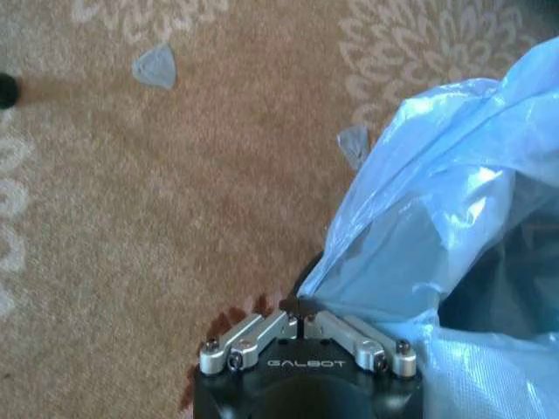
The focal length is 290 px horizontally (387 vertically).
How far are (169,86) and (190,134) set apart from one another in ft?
0.206

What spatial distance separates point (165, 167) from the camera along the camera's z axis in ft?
1.219

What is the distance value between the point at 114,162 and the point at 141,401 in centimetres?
21.7

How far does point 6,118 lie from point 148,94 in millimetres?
161

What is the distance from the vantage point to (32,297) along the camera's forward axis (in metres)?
0.309

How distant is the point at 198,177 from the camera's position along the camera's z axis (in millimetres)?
377

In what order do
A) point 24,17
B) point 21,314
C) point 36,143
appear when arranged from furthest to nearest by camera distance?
point 24,17, point 36,143, point 21,314

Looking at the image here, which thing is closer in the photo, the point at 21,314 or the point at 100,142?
the point at 21,314

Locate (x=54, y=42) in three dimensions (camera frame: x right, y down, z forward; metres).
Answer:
(-0.306, -0.170, 0.376)

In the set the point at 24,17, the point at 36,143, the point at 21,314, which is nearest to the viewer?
the point at 21,314

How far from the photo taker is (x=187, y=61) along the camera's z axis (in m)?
0.411

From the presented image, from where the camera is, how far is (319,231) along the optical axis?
0.397m

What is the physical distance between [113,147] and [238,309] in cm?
22.3

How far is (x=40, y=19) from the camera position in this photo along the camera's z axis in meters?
0.379

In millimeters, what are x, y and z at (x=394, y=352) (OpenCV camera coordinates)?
(49, 47, 127)

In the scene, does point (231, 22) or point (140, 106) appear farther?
point (231, 22)

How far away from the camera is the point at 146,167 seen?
36.6 centimetres

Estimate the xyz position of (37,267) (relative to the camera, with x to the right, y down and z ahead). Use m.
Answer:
(-0.277, 0.047, 0.316)

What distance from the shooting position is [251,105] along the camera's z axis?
0.416m

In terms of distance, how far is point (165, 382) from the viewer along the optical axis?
31.9 cm

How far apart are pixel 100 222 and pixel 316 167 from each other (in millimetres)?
286

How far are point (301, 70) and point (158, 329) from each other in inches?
13.49

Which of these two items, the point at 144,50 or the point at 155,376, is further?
the point at 144,50
